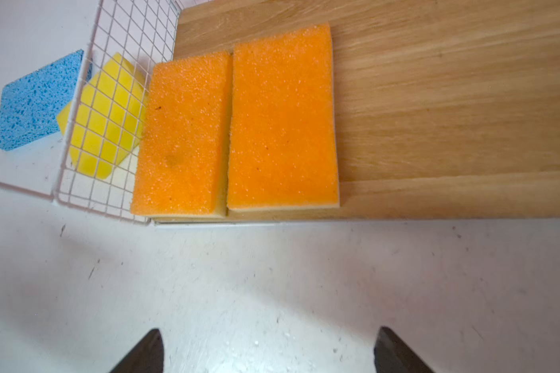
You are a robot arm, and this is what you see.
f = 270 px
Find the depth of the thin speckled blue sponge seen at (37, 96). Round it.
29cm.
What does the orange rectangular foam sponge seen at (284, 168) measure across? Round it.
7cm.
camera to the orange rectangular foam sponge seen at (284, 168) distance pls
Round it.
16cm.
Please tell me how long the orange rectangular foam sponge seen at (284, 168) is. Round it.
11cm.
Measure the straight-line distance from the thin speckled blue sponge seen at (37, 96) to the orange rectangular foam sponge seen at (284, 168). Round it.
30cm.
